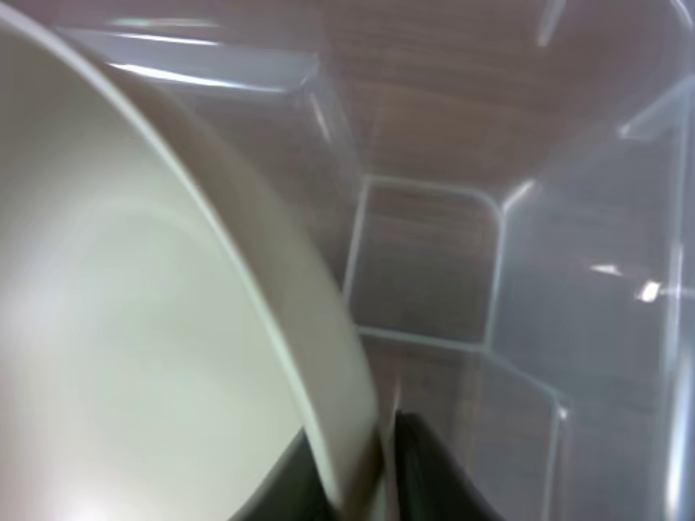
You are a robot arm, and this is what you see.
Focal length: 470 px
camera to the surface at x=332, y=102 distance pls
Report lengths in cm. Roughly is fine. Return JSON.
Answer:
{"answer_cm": 24}
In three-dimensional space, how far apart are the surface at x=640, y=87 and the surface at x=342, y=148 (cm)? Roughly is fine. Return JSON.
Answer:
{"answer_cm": 15}
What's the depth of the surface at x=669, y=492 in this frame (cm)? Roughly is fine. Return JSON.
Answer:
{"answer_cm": 20}
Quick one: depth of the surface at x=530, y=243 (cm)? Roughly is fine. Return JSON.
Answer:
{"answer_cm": 22}
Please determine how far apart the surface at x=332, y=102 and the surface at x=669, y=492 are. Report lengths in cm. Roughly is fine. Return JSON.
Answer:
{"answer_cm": 24}
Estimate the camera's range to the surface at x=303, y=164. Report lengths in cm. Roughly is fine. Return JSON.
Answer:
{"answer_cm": 24}
